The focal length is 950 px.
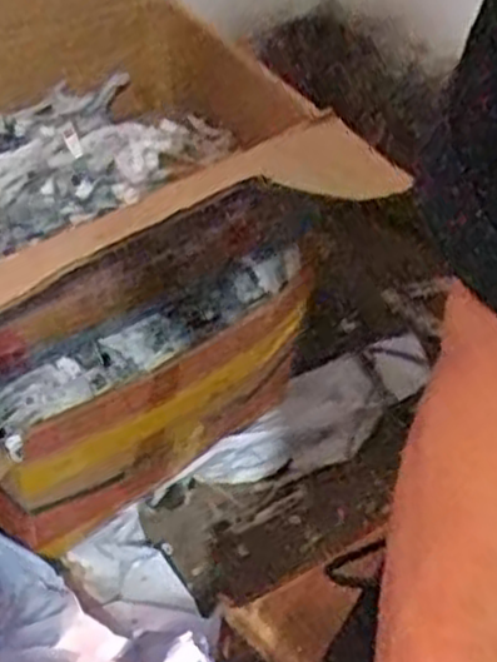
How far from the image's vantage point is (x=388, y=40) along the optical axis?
4.758 ft

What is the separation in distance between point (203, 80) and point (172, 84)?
0.06m

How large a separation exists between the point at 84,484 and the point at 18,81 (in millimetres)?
460

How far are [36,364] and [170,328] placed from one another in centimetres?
14.3

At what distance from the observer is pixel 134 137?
1.09 m

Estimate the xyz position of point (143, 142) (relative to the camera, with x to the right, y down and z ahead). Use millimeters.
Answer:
(-119, -207, 1086)

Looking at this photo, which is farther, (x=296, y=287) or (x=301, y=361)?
(x=301, y=361)

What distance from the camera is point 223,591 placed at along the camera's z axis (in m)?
1.07

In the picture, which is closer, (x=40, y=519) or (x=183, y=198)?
(x=183, y=198)

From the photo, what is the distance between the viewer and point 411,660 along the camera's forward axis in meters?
0.33

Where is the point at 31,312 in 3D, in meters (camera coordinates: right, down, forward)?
(-0.191, -0.016, 0.833)

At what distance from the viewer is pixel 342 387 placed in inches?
47.68

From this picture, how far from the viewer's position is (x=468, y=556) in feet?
1.12

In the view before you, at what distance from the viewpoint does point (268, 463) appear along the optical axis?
1175 millimetres

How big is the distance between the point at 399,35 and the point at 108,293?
0.75 m

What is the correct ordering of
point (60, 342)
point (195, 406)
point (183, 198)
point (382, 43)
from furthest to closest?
point (382, 43) → point (195, 406) → point (60, 342) → point (183, 198)

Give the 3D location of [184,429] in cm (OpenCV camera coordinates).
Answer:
(-7.2, 11.1, 106.3)

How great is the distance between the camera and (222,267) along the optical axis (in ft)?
3.28

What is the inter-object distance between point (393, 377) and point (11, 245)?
0.51 meters

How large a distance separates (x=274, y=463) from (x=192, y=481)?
4.29 inches

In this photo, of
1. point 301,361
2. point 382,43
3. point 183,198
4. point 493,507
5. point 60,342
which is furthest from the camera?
point 382,43

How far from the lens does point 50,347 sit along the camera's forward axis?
2.994 feet

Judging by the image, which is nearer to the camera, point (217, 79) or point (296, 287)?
point (296, 287)
